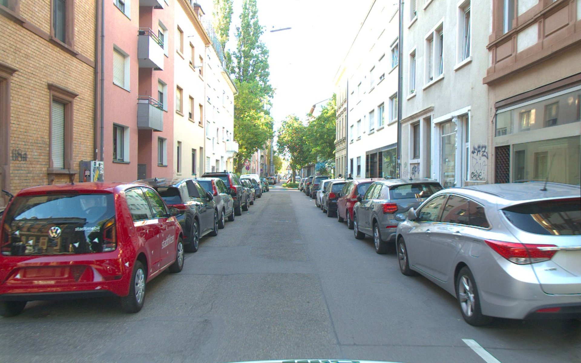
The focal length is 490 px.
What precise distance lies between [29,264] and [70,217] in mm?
621

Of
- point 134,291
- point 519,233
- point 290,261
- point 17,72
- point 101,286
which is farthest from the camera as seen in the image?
point 17,72

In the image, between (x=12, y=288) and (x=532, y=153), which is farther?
(x=532, y=153)

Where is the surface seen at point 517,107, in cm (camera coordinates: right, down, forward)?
(556, -169, 1224)

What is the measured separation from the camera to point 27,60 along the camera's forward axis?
1168 cm

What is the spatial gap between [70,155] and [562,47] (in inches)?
507

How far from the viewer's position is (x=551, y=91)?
34.9 ft

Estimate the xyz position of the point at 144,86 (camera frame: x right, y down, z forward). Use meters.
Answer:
(-6.99, -4.06, 22.62)

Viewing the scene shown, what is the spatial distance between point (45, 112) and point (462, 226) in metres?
11.1

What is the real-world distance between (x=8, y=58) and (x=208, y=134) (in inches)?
1143

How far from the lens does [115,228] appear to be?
546 centimetres

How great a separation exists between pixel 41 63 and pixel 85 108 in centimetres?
283

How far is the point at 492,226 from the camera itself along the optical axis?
539 cm

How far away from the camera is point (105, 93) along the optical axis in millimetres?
16651

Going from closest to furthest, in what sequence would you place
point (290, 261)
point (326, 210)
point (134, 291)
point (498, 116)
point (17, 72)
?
point (134, 291)
point (290, 261)
point (17, 72)
point (498, 116)
point (326, 210)

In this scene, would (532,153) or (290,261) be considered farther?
(532,153)

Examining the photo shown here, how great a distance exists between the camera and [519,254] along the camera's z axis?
4.74 meters

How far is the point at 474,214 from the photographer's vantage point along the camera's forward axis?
227 inches

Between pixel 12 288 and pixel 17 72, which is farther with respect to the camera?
pixel 17 72

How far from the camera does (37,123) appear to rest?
12.2 m

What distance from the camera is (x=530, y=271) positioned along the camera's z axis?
4639 mm

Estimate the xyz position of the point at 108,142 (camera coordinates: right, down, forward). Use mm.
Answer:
(-6545, -1207, 17120)

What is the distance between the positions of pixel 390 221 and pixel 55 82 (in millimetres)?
9592
